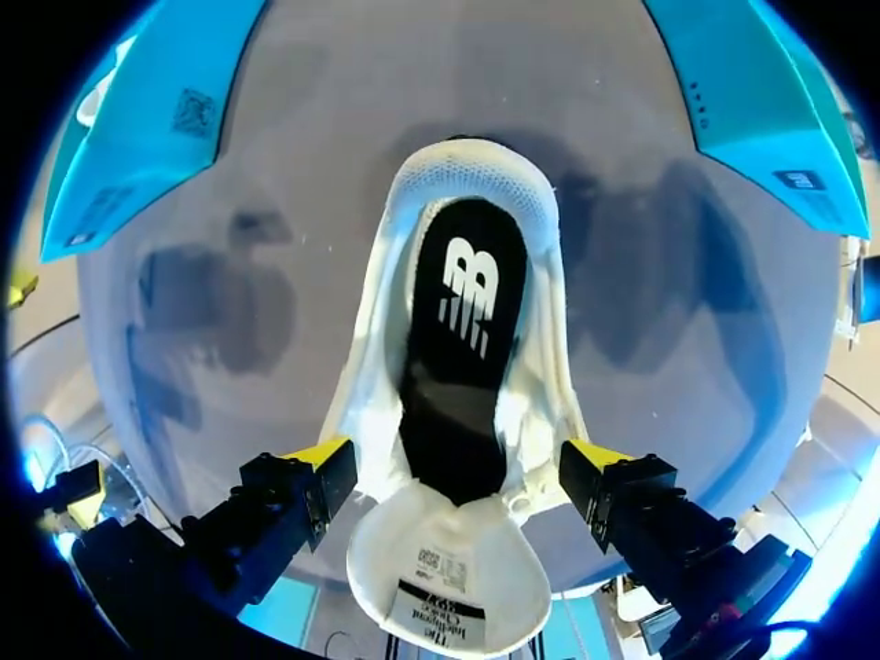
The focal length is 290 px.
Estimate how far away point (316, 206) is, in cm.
16.3
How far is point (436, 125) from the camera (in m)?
0.149
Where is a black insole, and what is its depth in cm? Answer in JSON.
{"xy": [472, 261], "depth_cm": 13.8}
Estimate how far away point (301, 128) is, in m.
0.143
